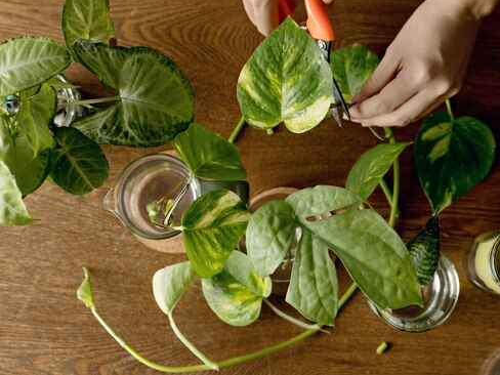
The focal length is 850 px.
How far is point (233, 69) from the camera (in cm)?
102.1
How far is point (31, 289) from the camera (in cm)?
99.8
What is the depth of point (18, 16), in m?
1.010
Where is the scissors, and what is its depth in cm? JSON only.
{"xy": [319, 35], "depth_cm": 86.9}
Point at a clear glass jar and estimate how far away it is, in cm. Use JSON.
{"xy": [431, 302], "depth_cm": 101.3}
